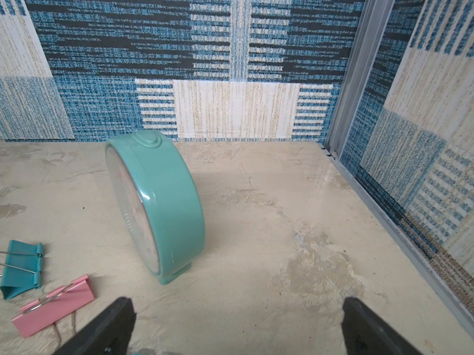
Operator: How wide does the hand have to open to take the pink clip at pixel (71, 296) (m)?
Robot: The pink clip at pixel (71, 296): about 0.023 m.
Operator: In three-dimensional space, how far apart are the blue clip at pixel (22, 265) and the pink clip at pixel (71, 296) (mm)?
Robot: Best guess: 70 mm.
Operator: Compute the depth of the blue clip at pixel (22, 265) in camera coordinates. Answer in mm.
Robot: 212 mm from the camera.
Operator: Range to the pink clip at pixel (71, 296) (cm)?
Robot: I'd estimate 19.1 cm.
